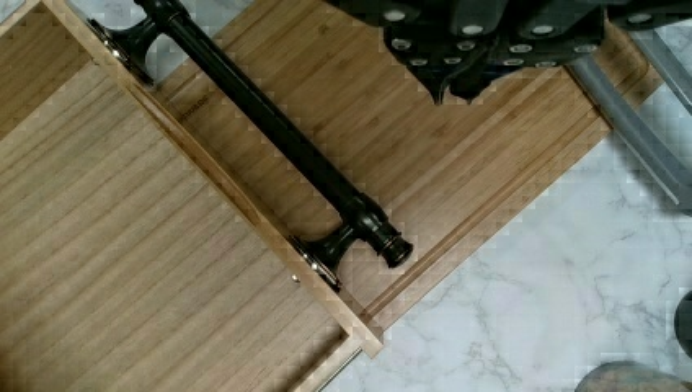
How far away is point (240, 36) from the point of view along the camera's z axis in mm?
448

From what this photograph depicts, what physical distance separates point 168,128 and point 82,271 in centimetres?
15.9

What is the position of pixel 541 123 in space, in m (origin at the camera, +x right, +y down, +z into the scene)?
(0.159, -0.057, 0.427)

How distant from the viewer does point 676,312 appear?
41.2 cm

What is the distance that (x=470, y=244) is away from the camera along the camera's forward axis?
41.8cm

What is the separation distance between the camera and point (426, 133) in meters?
0.43

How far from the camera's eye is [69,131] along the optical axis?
1.444 ft

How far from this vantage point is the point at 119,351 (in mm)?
413

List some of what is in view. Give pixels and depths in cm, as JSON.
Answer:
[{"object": "darker cutting board", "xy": [456, 164], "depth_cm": 42.6}]

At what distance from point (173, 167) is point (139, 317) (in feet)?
0.42

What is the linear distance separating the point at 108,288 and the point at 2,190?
130 mm

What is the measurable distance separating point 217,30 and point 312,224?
0.20m

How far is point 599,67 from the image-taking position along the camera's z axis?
41.4 centimetres

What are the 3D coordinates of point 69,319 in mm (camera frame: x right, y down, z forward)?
(-236, 107, 419)

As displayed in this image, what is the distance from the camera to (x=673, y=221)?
424mm
